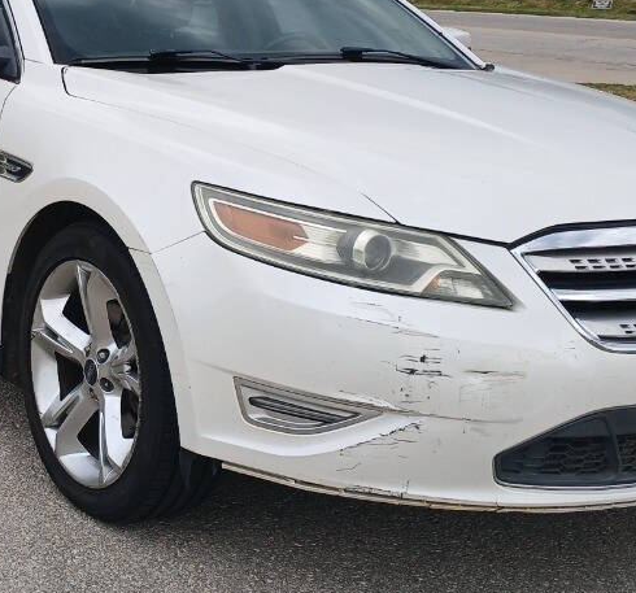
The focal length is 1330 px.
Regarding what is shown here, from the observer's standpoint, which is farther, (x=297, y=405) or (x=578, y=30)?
(x=578, y=30)

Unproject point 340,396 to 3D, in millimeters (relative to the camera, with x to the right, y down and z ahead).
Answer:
(52, 232, 3115)

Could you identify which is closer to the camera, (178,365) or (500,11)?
(178,365)

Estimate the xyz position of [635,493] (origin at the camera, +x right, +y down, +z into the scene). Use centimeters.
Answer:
(76, 47, 326)

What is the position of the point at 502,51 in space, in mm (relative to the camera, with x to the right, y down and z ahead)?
(3891, -5168, 28005)

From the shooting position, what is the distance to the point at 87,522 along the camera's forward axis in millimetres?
3815

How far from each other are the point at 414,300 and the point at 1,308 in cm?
155

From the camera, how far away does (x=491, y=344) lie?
3055mm

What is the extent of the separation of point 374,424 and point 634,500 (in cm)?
67

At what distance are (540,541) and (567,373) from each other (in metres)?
0.87

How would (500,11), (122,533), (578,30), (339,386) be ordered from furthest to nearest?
(500,11)
(578,30)
(122,533)
(339,386)

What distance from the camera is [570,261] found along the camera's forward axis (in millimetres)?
3177

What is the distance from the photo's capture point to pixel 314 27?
15.8ft

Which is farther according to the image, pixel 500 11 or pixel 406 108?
pixel 500 11

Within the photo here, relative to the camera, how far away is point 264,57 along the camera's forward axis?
4.41 meters

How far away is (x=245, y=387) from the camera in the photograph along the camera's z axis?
10.5 ft

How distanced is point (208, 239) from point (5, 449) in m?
1.49

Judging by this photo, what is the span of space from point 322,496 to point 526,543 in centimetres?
66

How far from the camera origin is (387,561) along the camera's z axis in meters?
3.63

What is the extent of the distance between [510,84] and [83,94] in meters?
1.51

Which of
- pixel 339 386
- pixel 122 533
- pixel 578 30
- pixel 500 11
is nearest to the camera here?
pixel 339 386

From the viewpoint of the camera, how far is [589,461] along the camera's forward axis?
324 cm

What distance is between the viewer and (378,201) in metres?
3.18
